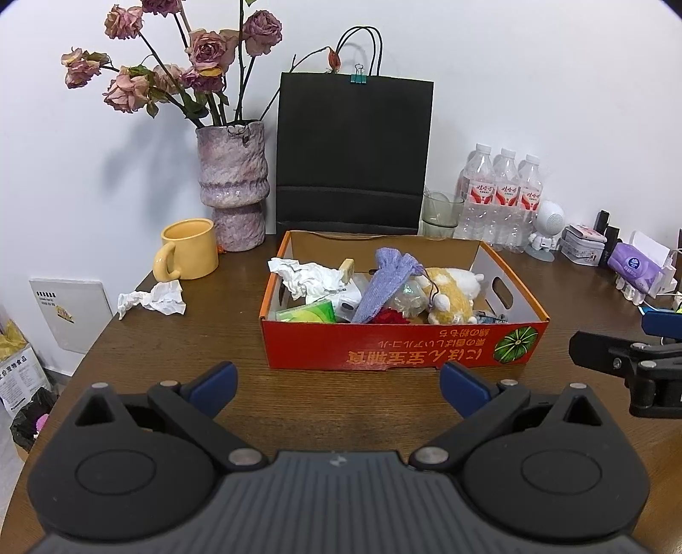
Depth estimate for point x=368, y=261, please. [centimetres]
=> 52.4 centimetres
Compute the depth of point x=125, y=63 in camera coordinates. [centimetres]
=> 45.3 centimetres
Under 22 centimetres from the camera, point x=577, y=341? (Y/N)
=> Y
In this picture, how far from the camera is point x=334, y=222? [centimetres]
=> 55.7 centimetres
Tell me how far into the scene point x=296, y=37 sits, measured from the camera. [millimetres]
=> 469 millimetres
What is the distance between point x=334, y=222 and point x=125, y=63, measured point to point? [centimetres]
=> 60.9 centimetres
